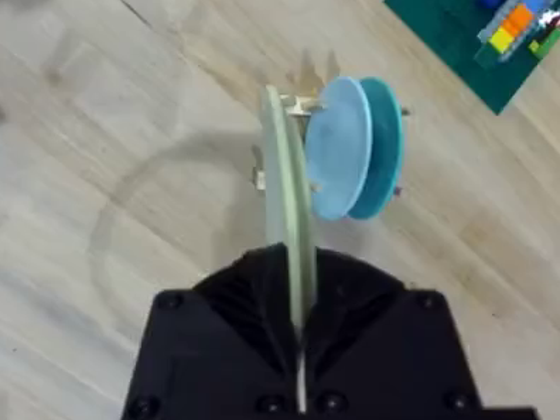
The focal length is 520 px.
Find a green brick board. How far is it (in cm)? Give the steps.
Location: (432, 0)
Opposite edges: (440, 56), (486, 10)
Apparent size = √((486 - 440)² + (56 - 10)²) = 65 px
Physical size ≈ 6.2 cm
Distance = focal length · physical size / apparent size = 520 · 6.2 / 65 = 49.6 cm
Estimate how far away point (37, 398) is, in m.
0.457
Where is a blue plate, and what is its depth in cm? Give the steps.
Location: (340, 129)
Opposite edges: (339, 78), (339, 218)
Apparent size = 218 - 78 = 140 px
Physical size ≈ 11.1 cm
Distance = focal length · physical size / apparent size = 520 · 11.1 / 140 = 41.2 cm
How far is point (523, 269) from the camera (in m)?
0.550
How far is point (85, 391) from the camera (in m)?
0.466
